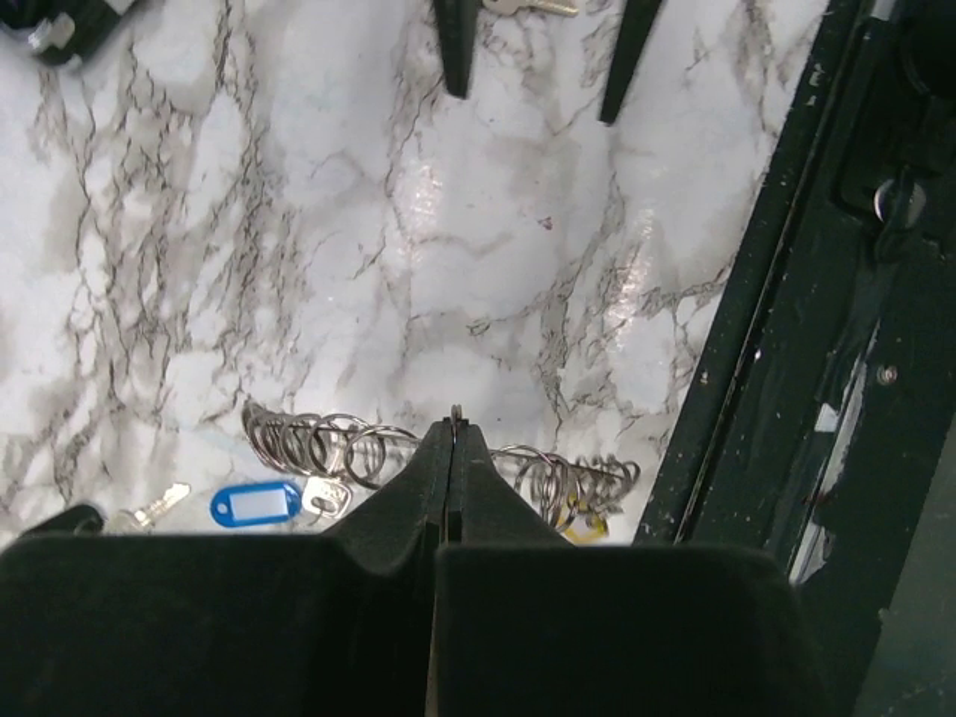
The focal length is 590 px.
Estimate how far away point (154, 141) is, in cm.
31.4
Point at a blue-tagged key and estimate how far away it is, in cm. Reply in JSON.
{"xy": [260, 504], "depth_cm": 31.4}
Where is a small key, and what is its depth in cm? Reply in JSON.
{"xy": [127, 522], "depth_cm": 31.3}
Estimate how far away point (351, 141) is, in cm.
31.9
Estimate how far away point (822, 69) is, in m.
0.33
